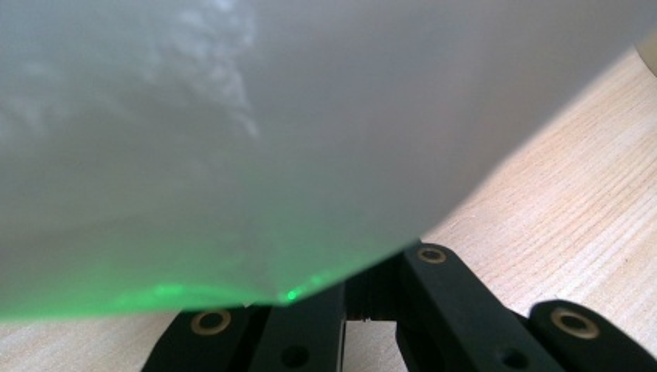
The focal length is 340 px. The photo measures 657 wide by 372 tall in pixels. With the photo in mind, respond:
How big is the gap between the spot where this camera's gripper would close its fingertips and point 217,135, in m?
0.057

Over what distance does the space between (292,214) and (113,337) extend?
0.066 metres

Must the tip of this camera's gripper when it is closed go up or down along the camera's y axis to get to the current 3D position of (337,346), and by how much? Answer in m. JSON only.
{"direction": "down", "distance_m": 0.017}

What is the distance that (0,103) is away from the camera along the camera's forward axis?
0.351 feet

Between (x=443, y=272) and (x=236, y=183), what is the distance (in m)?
0.071

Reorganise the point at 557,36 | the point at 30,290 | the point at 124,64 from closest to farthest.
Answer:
the point at 30,290
the point at 124,64
the point at 557,36

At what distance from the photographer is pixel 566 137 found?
16.3 centimetres

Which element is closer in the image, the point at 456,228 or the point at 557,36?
the point at 456,228

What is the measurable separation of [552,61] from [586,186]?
0.076 metres

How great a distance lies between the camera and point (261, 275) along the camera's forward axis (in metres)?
0.093

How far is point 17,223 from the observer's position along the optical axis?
9.3cm

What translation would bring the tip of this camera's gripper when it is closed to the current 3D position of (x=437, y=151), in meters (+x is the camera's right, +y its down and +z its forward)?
(0.035, -0.022, 0.024)

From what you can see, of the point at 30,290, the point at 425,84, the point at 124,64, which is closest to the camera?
the point at 30,290

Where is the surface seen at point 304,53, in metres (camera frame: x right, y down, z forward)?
(-0.010, -0.057, 0.144)

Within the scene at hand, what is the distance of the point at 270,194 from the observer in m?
0.108

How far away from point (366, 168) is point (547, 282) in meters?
0.078

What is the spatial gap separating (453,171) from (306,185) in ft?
0.204

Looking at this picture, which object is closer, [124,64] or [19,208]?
[19,208]

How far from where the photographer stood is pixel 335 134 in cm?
12.8

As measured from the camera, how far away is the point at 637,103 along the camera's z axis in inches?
7.13

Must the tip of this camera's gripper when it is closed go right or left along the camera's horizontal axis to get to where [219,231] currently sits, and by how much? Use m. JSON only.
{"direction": "left", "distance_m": 0.042}

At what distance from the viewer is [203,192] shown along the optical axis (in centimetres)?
10.6

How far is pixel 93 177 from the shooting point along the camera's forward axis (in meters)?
0.104

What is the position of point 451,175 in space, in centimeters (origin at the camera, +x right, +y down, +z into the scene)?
(4.9, -0.4, 13.3)

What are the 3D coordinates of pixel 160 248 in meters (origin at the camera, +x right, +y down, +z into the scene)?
(-0.048, 0.018, 0.095)

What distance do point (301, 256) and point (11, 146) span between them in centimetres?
9.7

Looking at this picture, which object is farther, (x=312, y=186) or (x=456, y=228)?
(x=456, y=228)
